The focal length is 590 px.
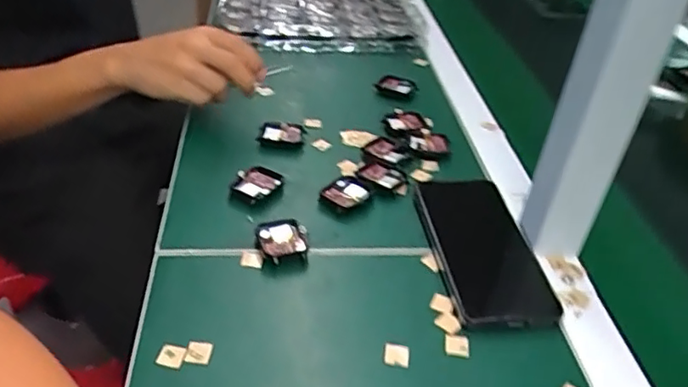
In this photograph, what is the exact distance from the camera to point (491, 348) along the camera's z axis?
41.8 cm

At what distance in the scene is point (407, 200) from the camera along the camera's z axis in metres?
0.541

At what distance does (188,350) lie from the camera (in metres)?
0.391

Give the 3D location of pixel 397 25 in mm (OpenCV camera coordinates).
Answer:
(75, -235, 829)

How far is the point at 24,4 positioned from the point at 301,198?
20.83 inches

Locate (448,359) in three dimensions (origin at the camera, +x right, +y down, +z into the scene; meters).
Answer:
(0.072, 0.114, 0.407)

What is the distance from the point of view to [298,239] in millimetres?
475

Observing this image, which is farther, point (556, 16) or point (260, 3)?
point (556, 16)

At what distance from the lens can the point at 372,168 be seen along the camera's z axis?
1.849 feet

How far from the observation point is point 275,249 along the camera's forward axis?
462 mm

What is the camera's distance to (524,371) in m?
0.398

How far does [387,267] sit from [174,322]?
16.8 centimetres

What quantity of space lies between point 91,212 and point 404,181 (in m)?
0.494

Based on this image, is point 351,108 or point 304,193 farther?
point 351,108

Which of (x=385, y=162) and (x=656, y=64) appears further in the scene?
(x=385, y=162)

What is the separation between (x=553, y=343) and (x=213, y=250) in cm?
26.3

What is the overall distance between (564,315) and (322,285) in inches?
7.08

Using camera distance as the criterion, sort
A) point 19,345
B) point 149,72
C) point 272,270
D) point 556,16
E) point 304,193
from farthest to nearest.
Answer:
1. point 556,16
2. point 149,72
3. point 304,193
4. point 272,270
5. point 19,345

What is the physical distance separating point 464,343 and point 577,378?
7.7 centimetres

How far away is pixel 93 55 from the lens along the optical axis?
0.614 m

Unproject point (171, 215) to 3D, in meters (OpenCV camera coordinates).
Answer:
(-0.145, 0.018, 0.500)

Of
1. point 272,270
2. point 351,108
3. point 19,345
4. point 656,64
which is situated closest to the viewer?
point 19,345

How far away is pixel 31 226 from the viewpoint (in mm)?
810
